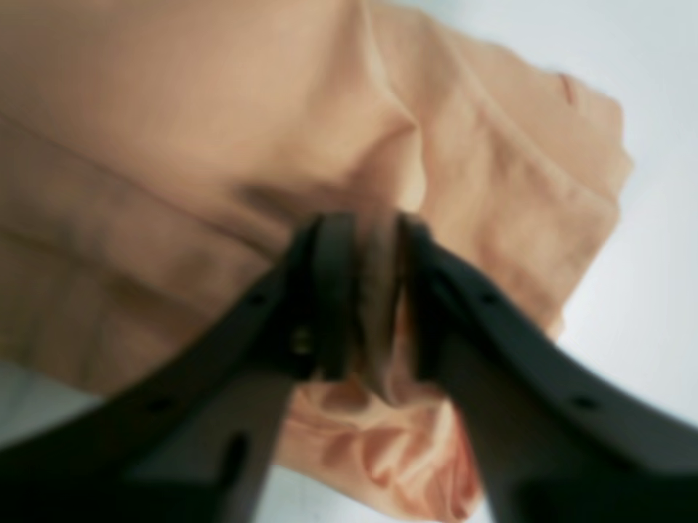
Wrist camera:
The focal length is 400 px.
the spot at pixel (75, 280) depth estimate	5.5 inches
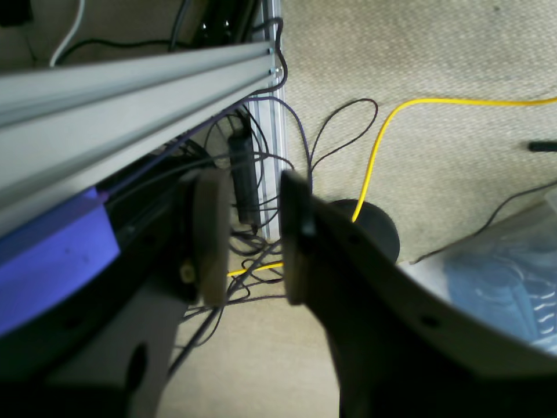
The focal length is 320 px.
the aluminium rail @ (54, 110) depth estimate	5.6 inches
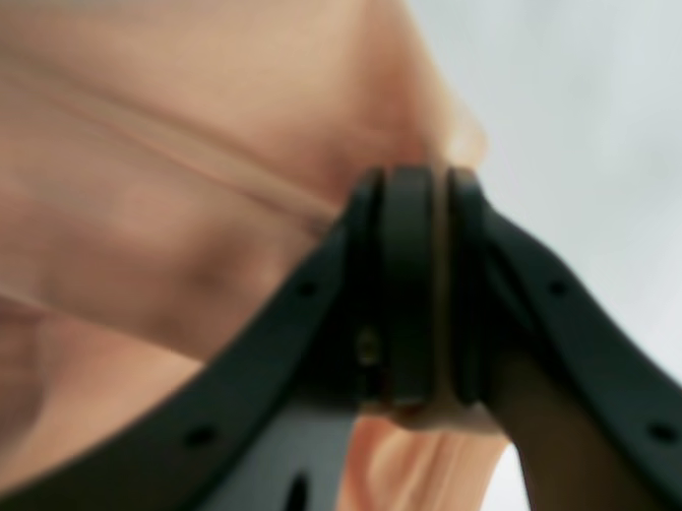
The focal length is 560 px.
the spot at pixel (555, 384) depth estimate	2.7 inches
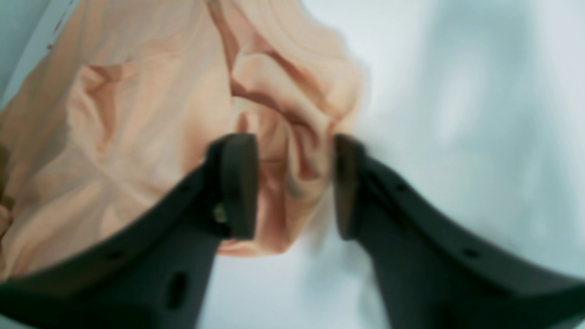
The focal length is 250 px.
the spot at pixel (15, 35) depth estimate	18.4 inches
